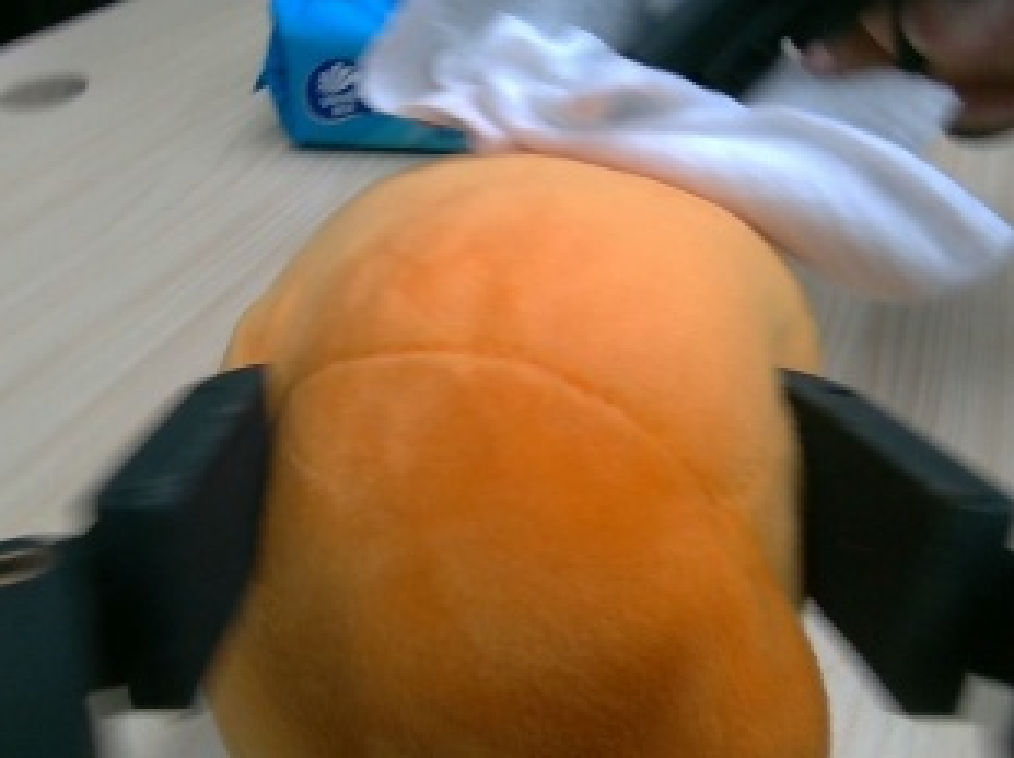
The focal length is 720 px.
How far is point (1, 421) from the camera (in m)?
0.226
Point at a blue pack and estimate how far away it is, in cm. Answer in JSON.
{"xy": [329, 4], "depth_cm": 31.2}
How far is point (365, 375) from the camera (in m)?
0.078
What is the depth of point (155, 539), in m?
0.061
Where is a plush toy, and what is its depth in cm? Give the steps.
Location: (529, 326)
Opposite edges: (274, 456), (795, 456)
Apparent span = 795 - 274 = 521 px
Actual span ≈ 6.0 cm
Depth = focal length · actual span / apparent span = 720 · 6.0 / 521 = 8.3 cm
